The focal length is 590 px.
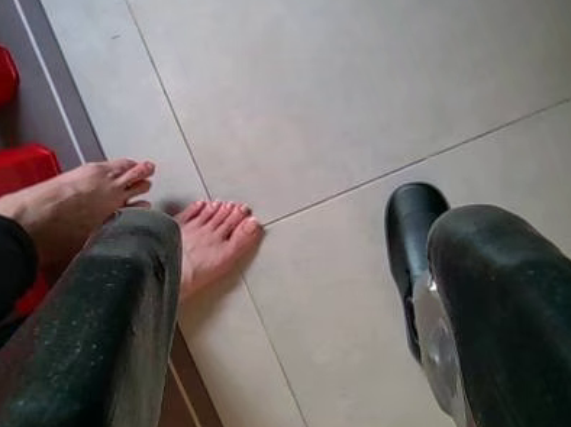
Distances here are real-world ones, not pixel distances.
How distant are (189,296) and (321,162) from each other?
0.725 ft

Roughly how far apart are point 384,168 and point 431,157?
5.0 centimetres

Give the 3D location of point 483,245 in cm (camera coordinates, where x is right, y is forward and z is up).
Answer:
(2.8, 8.6, -0.5)

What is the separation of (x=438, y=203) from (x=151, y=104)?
34.3 centimetres

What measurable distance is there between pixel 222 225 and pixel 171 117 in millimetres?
141

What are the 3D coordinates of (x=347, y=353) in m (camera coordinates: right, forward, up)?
(0.069, 0.673, -0.159)

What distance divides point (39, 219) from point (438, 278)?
1.594 ft

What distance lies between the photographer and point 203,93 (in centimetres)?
67.0

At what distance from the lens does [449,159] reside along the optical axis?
0.63m

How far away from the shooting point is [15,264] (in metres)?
0.45

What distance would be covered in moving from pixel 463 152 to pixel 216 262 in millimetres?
291

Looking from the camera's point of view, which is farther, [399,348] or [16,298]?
[399,348]

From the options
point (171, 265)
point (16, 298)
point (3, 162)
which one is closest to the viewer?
point (171, 265)

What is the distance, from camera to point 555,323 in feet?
0.21

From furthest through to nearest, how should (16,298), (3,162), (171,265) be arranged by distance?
1. (3,162)
2. (16,298)
3. (171,265)

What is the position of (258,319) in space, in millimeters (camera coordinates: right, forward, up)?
(-32, 686, -122)

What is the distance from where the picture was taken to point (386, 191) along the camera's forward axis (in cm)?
64.7

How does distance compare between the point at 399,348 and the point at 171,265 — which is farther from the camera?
the point at 399,348

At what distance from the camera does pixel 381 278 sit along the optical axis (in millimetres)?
658

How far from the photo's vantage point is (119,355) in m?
0.06

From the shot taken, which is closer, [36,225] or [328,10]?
[36,225]

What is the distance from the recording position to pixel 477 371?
84 mm

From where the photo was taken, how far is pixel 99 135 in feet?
2.28
